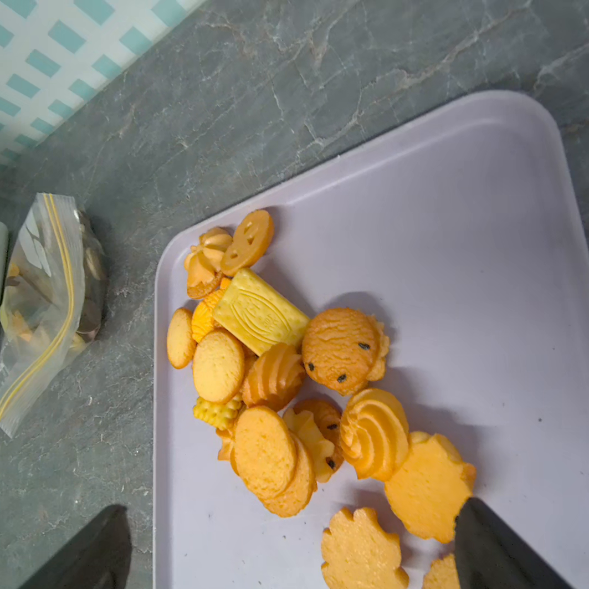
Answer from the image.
### Compute the left/right, up/down and forward/back components of the move to the tray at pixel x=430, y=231, in the hand frame.
right 7.2 cm, up 4.1 cm and forward 12.8 cm

### How far do I need to slide sideways to line up with the bag at pixel x=57, y=280?
left 18.6 cm

### Along the line the hand is pointing, how far ahead of the fingertips does the bag at pixel x=57, y=280 lie?
21.7 cm

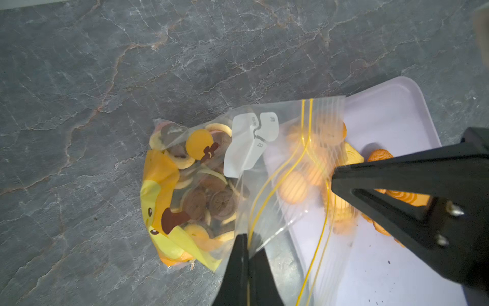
### How far do I need to slide sideways to line up with the ziploc bag at pixel x=192, y=225?
left 4.7 cm

### Along the line the hand is pointing, how far ahead of the fingertips does the ziploc bag at pixel x=192, y=225 lie?
4.1 cm

